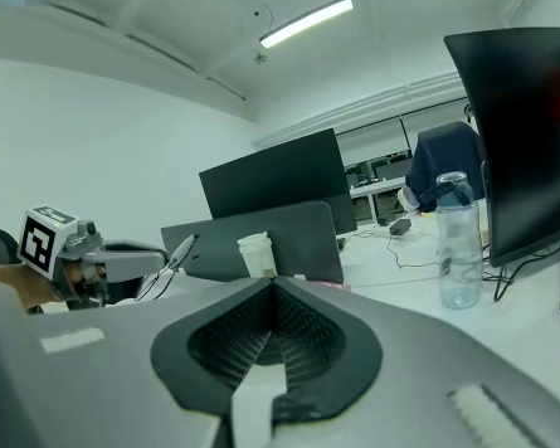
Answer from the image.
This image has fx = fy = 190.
[request] Estimate the distance between the camera and pixel (186, 110). [m] Leave out the unit.
[reply] 2.10
[request] distance camera pixel (256, 10)
[m] Leave out the unit.
[reply] 1.47
[request] Pixel (356, 125) closer than 6 m to the lens? Yes or no?
[reply] yes
